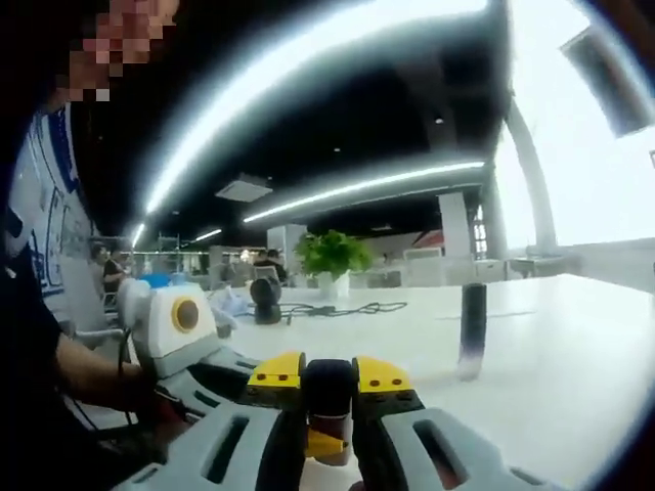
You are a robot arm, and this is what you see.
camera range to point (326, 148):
9.8 feet.
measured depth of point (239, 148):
8.8 feet.
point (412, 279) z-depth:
4.6 feet.
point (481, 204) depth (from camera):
14.8 feet.
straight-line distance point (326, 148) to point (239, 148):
4.3 feet.
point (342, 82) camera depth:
5.7 feet.
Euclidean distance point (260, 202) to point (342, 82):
11.0 feet.
